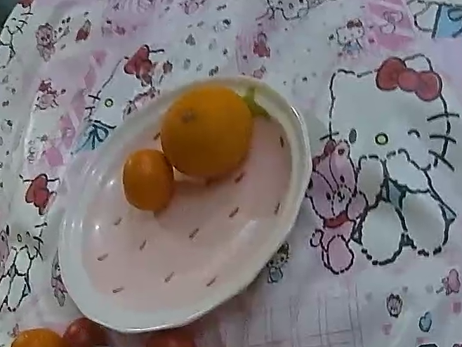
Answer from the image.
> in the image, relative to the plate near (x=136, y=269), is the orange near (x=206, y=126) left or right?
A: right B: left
A: right
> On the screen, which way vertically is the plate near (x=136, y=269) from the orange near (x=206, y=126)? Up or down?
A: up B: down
B: down
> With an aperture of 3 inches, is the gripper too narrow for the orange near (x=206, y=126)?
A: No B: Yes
A: No
